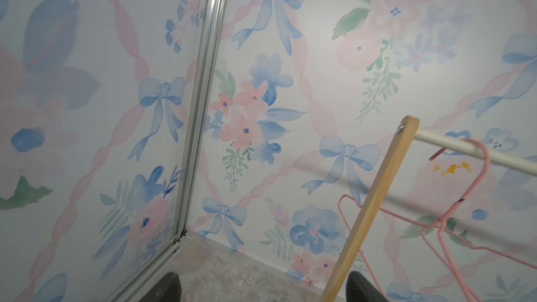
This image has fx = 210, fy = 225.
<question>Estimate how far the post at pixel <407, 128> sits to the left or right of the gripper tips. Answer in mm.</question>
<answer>Close to 167 millimetres to the right.</answer>
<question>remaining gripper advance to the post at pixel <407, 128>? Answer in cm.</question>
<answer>Approx. 17.3 centimetres.</answer>
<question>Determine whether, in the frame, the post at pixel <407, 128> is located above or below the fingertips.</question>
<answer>The post at pixel <407, 128> appears above the fingertips in the frame.</answer>
